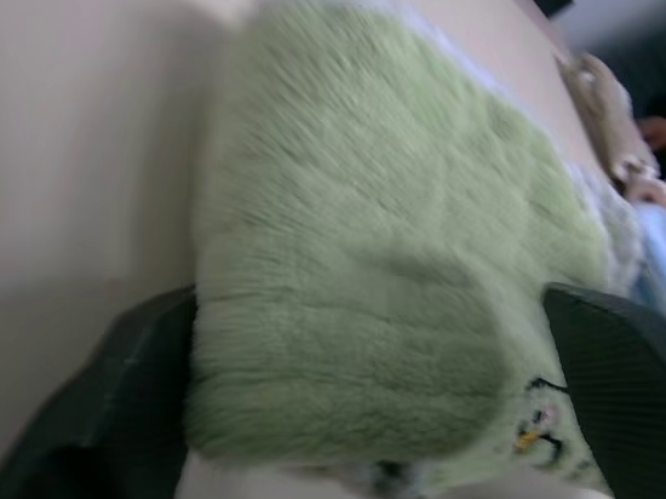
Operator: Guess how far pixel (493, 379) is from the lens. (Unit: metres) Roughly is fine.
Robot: approximately 0.09 m
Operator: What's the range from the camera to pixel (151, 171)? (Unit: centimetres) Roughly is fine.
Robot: approximately 9 cm
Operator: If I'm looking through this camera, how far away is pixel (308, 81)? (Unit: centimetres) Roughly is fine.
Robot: approximately 9 cm
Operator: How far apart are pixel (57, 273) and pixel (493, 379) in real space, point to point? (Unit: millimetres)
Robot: approximately 82 mm
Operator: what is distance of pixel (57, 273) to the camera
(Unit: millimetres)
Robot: approximately 79 mm
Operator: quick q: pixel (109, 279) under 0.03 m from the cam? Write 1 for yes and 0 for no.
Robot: 0
